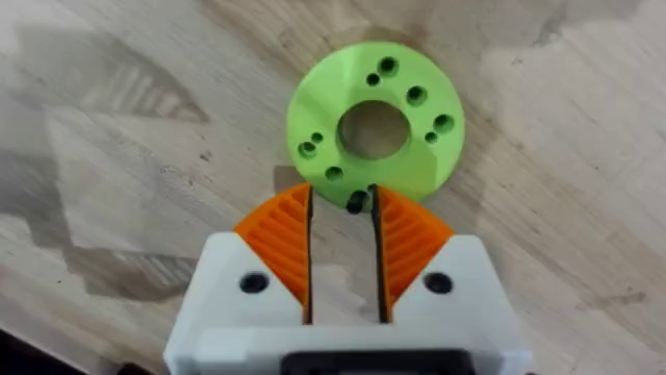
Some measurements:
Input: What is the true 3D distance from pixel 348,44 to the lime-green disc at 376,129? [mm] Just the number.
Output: 46
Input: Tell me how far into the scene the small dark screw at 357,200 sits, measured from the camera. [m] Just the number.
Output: 0.196
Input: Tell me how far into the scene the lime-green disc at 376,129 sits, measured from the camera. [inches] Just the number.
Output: 8.0
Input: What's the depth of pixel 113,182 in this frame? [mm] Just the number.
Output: 234
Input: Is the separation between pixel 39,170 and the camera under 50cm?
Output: yes
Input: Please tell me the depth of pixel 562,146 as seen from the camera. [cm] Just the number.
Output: 19.9
